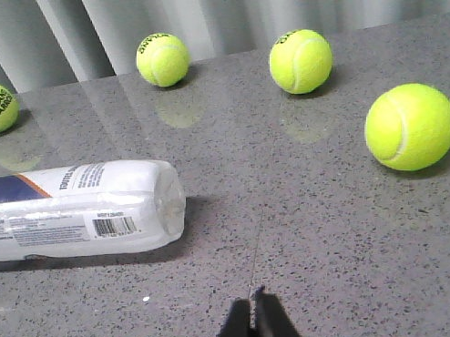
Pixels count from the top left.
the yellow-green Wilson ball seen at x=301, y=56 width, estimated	2.6 inches
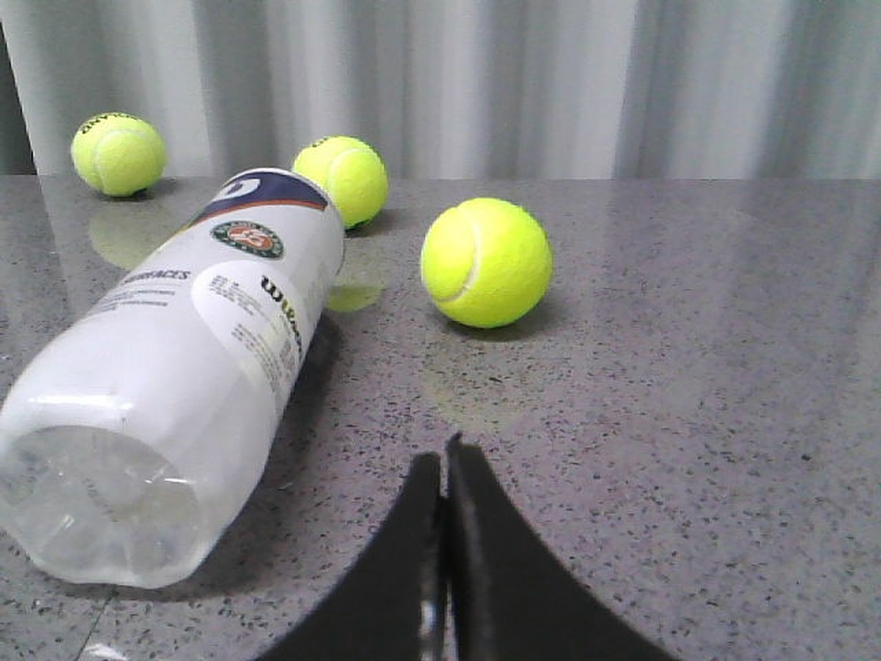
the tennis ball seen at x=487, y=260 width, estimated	2.6 inches
